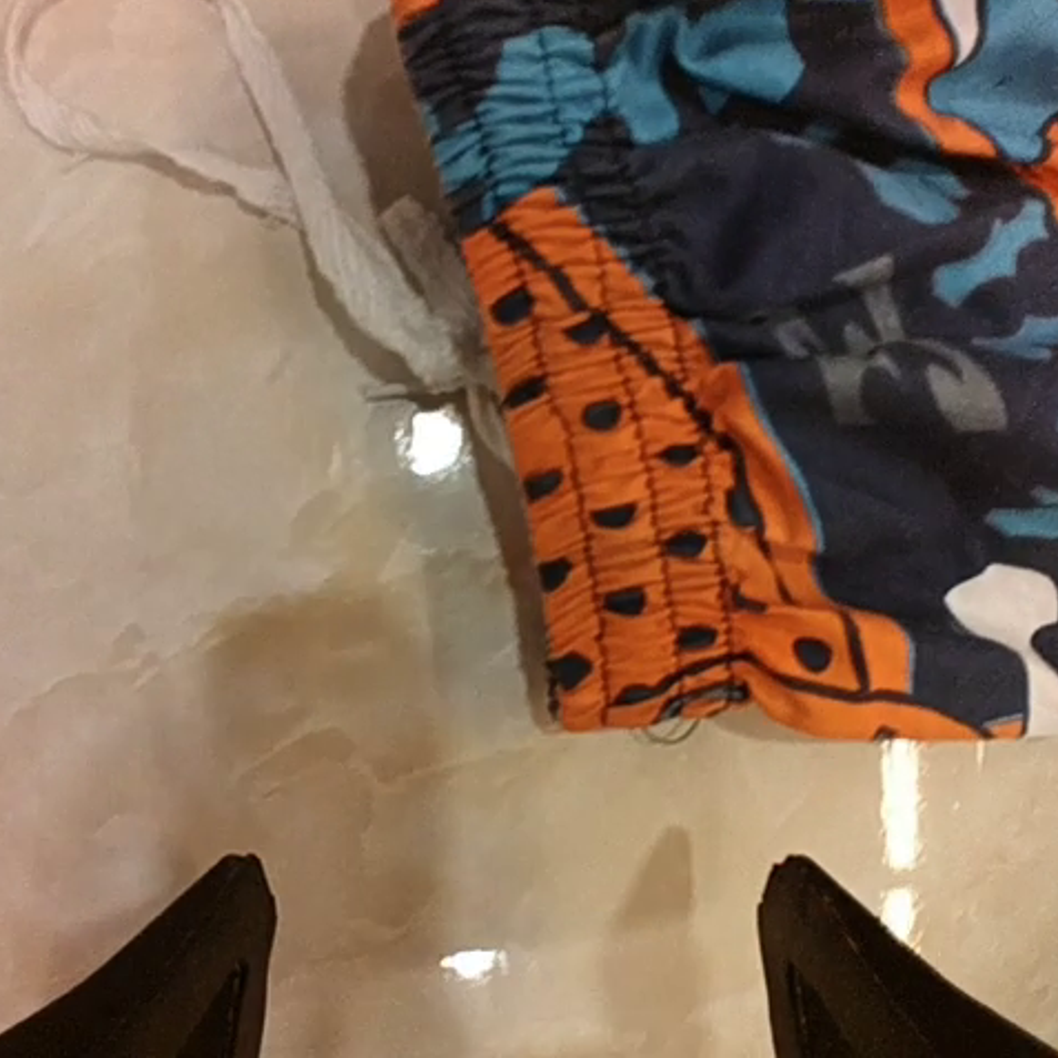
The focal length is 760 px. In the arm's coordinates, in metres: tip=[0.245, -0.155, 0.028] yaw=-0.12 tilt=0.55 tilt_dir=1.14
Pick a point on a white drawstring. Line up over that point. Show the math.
White drawstring: at (291, 158)
Where the gripper would land: (486, 841)
Gap right in the image ≈ -0.038 m
Gap up in the image ≈ 0.119 m
Image right, in the arm's axes = (cos(yaw), sin(yaw)) = (cos(-0.12), sin(-0.12)) = (0.993, -0.120)
Image up, in the arm's axes = (-sin(yaw), cos(yaw)) = (0.120, 0.993)
Move = gap right * image right + gap up * image up = -0.038 * (0.993, -0.120) + 0.119 * (0.120, 0.993) = (-0.023, 0.123) m
New position = tip + move = (0.245, -0.155) + (-0.023, 0.123) = (0.222, -0.032) m
Distance to move = sqrt((-0.023)^2 + 0.123^2) = 0.125 m
Lined up to begin with (within 0.02 m)? 0.125 >= 0.02, so no
